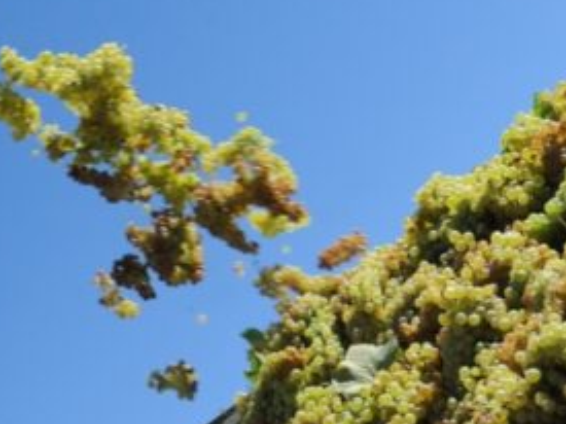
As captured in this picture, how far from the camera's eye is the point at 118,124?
388 centimetres

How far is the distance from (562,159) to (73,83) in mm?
1516

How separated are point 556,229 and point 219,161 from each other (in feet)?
4.79

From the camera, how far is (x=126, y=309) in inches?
159

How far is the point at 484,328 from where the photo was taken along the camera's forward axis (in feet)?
8.59

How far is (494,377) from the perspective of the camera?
7.80 ft

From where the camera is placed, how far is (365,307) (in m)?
3.13

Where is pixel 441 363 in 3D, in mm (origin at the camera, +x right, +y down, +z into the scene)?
(319, 305, 2731)

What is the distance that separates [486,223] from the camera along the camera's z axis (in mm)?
3021

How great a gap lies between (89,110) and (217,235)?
51 cm

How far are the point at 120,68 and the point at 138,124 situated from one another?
17cm

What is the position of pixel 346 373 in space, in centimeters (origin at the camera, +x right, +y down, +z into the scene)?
(14, 35, 296)

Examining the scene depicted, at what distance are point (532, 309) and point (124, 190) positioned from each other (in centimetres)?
173

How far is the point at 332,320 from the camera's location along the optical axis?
10.6 feet

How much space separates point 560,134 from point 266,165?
4.07ft

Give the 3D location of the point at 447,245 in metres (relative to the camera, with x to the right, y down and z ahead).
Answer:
(0.37, 0.08, 3.10)

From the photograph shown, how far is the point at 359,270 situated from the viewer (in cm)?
331

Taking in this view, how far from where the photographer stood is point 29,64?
12.7 feet
